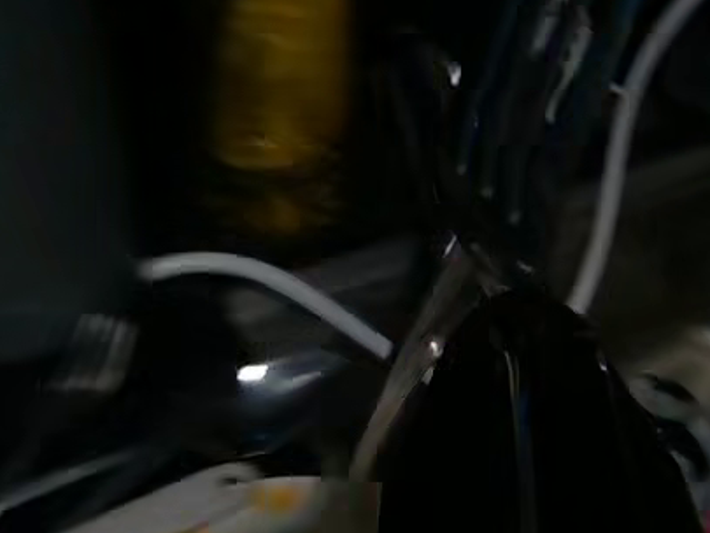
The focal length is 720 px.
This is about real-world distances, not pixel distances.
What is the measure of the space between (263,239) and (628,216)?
0.915 ft

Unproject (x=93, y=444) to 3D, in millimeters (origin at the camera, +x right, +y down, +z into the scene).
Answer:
(-98, 67, 287)

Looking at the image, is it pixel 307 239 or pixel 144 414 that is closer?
pixel 144 414

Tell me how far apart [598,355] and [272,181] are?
329mm

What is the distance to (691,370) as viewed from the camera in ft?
1.999

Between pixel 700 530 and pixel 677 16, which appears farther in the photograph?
pixel 677 16

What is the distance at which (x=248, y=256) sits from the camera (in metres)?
0.399

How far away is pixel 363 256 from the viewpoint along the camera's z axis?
41.5cm

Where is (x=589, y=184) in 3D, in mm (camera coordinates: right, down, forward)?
(168, -58, 491)

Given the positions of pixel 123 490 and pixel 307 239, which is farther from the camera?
pixel 307 239

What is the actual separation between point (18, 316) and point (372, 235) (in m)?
0.191

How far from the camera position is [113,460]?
0.282m

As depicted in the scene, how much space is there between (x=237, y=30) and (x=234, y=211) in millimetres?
100

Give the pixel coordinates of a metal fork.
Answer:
(530, 92)

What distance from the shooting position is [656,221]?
53.8 cm

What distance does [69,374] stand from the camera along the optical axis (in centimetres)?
31.1

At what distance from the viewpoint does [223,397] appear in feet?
1.012

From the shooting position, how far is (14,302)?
0.999 ft
